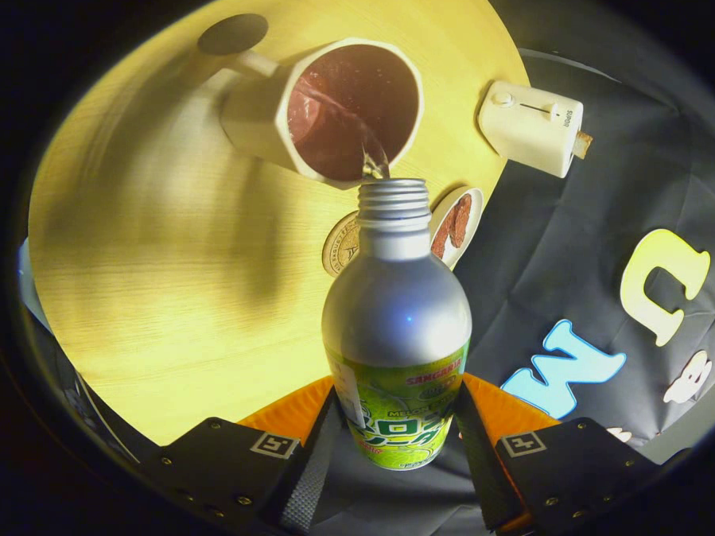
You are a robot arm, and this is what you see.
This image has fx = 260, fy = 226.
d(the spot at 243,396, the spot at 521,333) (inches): 25
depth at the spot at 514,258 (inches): 23
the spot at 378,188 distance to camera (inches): 3
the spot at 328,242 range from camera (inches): 11
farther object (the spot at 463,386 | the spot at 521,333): spot at 521,333
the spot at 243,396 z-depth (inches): 11
